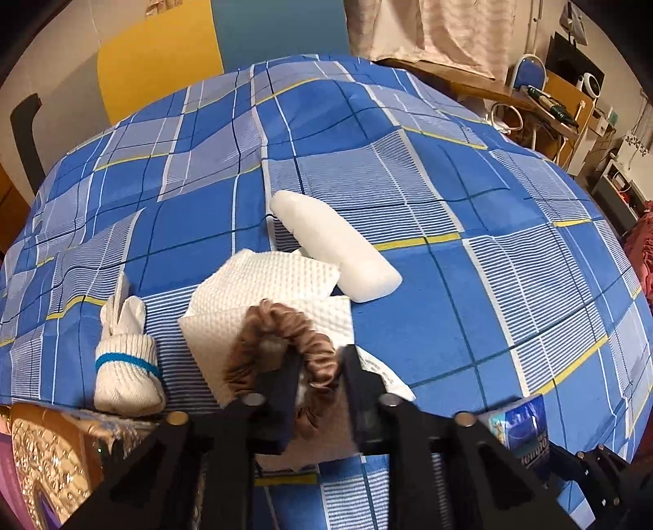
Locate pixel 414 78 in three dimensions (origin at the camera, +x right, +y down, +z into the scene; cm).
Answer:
(21.2, -46.8, 39.5)

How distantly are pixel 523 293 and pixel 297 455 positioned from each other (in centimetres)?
22.2

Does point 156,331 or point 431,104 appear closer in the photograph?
point 156,331

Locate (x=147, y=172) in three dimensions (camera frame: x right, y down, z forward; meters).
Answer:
(-0.291, -0.189, 0.315)

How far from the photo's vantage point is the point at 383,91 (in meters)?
0.29

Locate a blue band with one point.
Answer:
(123, 357)

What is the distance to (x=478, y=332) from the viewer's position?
0.16m

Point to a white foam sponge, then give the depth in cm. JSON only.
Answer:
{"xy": [338, 248], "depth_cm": 14.7}

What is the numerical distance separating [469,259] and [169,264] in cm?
26.8

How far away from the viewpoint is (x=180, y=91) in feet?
1.38

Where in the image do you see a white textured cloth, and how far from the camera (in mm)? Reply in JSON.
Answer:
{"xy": [268, 286], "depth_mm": 146}

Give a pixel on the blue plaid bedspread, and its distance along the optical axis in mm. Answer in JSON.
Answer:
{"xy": [469, 196], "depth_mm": 222}

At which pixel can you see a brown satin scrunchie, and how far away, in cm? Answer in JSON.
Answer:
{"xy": [285, 326], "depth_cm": 11.6}

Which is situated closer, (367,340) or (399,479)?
(399,479)

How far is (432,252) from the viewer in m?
0.20

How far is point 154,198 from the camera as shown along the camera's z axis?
30.0cm

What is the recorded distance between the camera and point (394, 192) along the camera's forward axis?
232 mm

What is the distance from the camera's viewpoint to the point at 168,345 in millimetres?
163

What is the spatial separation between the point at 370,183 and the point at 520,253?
0.17 m

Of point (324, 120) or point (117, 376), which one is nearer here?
point (117, 376)

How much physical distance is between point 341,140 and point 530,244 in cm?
25.6

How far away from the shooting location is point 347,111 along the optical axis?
0.27m
